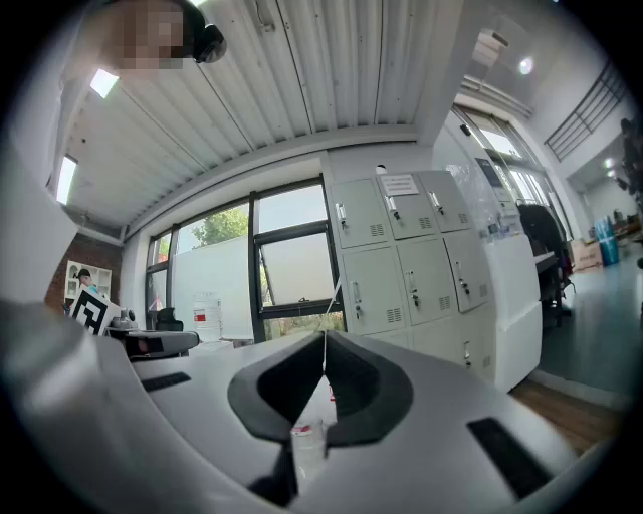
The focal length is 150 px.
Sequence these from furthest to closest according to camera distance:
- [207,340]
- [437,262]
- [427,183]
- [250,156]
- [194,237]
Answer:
[194,237]
[250,156]
[207,340]
[427,183]
[437,262]

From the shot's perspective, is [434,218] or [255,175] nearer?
[434,218]

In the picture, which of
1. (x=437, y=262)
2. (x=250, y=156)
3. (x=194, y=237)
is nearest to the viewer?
(x=437, y=262)

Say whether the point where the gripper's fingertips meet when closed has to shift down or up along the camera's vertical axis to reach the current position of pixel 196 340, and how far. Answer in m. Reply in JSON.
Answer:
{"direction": "down", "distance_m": 0.078}

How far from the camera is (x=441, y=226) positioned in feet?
2.421

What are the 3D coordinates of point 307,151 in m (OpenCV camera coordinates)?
(-0.177, -1.192, 1.499)

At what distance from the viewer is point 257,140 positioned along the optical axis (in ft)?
4.636

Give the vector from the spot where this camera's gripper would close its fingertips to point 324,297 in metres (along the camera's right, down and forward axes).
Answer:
(0.010, 0.386, 1.496)

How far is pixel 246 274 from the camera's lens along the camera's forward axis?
1.700 meters

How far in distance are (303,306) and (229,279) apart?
1039 millimetres

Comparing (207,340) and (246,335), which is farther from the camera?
(246,335)

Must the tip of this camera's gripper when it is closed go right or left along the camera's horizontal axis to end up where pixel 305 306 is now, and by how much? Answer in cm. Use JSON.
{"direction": "left", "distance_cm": 17.0}

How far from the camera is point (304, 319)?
1526 mm

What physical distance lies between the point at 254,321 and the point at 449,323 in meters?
1.656

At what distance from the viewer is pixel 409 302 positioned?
68.4cm

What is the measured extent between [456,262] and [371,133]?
159.1 cm

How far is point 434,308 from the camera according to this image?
0.657 meters

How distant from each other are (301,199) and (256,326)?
156.8 centimetres

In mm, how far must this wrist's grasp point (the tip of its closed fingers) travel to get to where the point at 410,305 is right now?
748

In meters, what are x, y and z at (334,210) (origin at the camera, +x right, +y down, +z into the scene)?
(0.059, -0.269, 0.849)

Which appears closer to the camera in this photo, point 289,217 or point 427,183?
point 427,183

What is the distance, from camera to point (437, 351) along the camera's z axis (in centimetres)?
60.8

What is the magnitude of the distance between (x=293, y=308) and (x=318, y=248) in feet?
2.280

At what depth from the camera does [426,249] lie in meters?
0.727

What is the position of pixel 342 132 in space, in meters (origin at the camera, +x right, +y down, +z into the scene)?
(0.206, -1.404, 1.413)

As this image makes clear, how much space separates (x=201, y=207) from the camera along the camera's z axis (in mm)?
1837

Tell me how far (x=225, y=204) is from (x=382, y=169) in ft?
6.820
